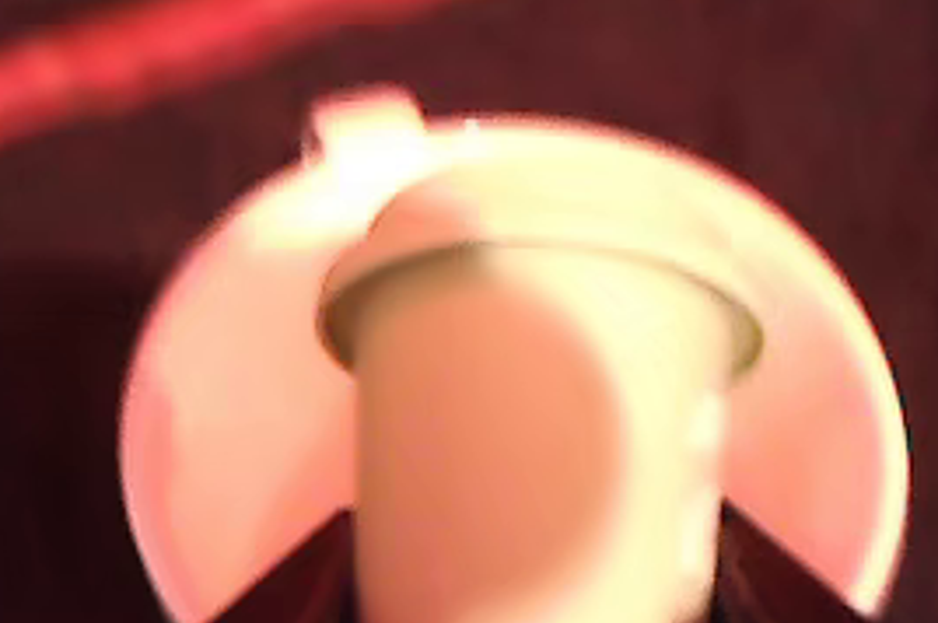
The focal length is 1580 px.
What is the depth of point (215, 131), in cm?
28.9
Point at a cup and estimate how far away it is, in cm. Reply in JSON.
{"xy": [540, 323], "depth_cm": 10.6}
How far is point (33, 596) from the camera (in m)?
0.231
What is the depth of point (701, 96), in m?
0.299
